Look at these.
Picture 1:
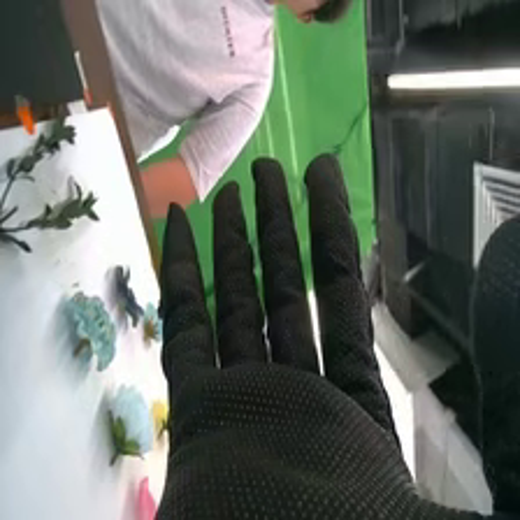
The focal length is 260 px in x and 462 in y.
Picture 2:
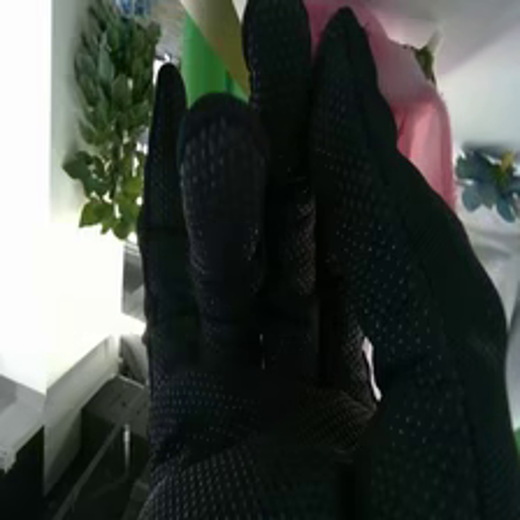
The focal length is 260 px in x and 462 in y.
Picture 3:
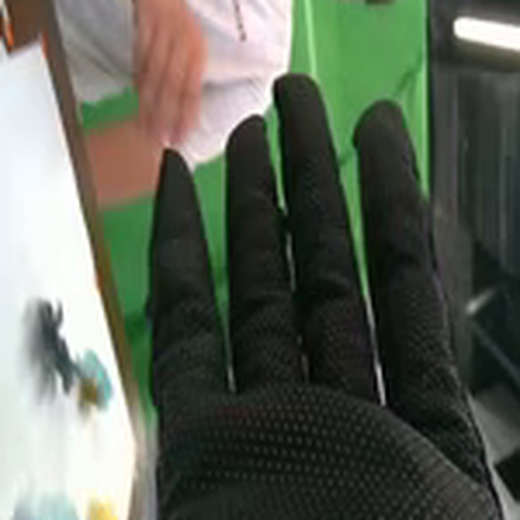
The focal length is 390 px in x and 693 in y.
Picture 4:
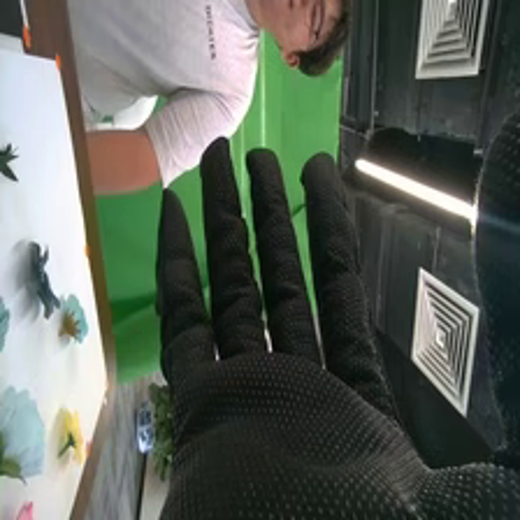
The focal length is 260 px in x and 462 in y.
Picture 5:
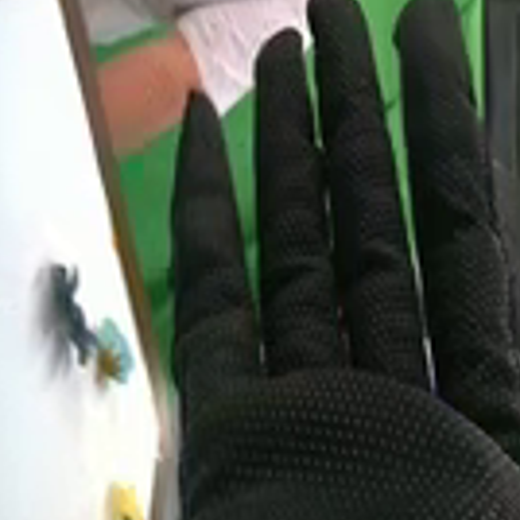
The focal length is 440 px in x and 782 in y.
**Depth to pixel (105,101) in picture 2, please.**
Somewhere near 221.3 cm.

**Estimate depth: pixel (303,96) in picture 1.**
114.7 cm or so.

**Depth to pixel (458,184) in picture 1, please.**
Pixel (458,184) in picture 1 sits about 122.6 cm away.

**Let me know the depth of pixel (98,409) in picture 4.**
It's roughly 42.3 cm from the lens.

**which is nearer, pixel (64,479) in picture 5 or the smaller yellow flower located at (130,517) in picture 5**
Pixel (64,479) in picture 5 is nearer the lens.

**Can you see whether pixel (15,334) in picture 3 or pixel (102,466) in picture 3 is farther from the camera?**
Looks like pixel (102,466) in picture 3.

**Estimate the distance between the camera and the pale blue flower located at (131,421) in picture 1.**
About 24.5 cm from the camera.

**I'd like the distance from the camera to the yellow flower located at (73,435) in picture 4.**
Roughly 32.4 cm.

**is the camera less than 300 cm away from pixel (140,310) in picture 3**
Yes

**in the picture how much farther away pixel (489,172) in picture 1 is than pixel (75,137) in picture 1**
Around 80.9 cm, I think.

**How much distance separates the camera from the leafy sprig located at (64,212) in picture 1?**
I'd estimate 23.8 cm.

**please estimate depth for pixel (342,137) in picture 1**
Roughly 117.8 cm.

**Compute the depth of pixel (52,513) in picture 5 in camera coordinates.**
Estimated at 30.9 cm.

